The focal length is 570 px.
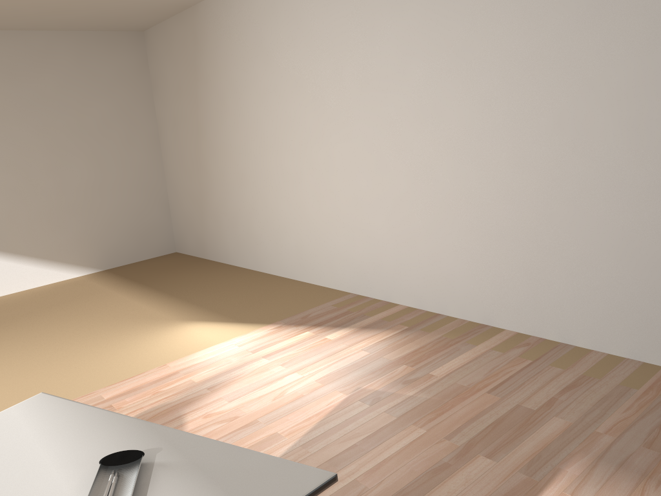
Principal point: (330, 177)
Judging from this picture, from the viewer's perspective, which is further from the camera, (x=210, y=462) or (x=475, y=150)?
(x=475, y=150)

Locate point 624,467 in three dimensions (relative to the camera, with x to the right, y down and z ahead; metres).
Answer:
(1.04, 1.03, 2.02)

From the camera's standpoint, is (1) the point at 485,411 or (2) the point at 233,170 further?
(2) the point at 233,170

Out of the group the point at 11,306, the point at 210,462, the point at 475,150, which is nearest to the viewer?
the point at 210,462

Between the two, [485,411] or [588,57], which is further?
[588,57]

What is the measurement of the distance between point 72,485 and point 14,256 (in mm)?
5385

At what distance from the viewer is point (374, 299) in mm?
4181

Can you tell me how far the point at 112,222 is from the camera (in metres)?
6.39

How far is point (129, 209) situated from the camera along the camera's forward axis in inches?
256

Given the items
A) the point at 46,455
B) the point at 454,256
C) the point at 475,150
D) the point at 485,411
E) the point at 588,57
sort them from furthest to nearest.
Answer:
the point at 454,256, the point at 475,150, the point at 588,57, the point at 485,411, the point at 46,455

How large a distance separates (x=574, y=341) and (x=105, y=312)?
3579 mm

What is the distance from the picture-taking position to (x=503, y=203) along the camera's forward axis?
3240 mm

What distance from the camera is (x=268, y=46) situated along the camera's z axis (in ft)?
15.6

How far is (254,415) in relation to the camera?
106 inches

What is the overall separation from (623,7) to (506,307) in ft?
5.68

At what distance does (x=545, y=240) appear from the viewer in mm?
3073

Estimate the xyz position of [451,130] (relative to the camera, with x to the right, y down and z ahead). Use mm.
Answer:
(732, -288, 3438)

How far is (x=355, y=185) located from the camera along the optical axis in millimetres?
4183

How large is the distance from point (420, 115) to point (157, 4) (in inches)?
122

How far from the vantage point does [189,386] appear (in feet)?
10.2

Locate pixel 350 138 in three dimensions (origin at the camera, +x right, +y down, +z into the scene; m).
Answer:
(0.15, -0.29, 4.15)

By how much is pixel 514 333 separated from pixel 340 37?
7.50 feet

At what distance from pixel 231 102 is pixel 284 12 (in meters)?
1.17
